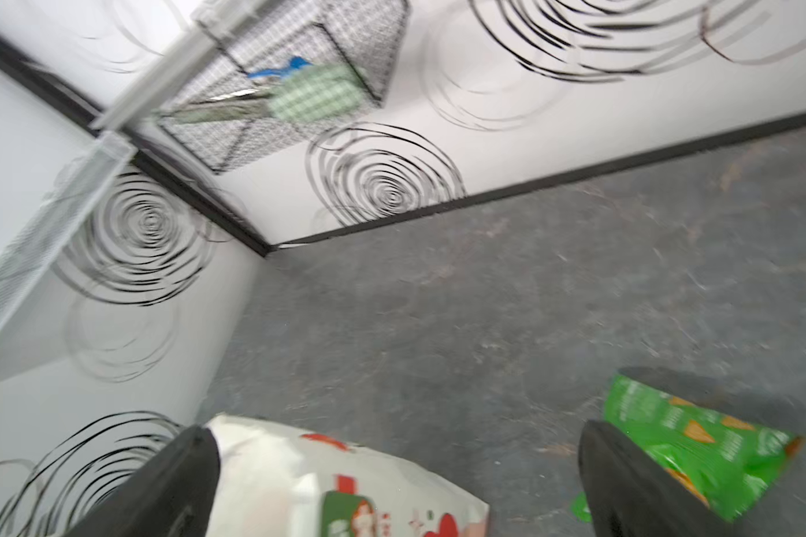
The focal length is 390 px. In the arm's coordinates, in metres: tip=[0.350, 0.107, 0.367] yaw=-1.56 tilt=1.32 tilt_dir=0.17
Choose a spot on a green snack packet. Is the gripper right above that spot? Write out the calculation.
Green snack packet: at (695, 447)
Spot straight below the gripper: below the picture
Gap right in the picture ~ 0.075 m
Gap up in the picture ~ 0.066 m
Picture right, in the arm's axes = (cos(yaw), sin(yaw)) = (cos(-1.56), sin(-1.56)) = (0.011, -1.000)
Picture up, in the arm's axes = (-sin(yaw), cos(yaw)) = (1.000, 0.011)
Move = gap right * picture right + gap up * picture up = 0.075 * (0.011, -1.000) + 0.066 * (1.000, 0.011) = (0.067, -0.074) m
Target = tip + move = (0.350, 0.107) + (0.067, -0.074) = (0.417, 0.033) m
Distance to move = sqrt(0.067**2 + (-0.074)**2) = 0.100 m
Lined up (within 0.02 m)? 0.100 >= 0.02, so no
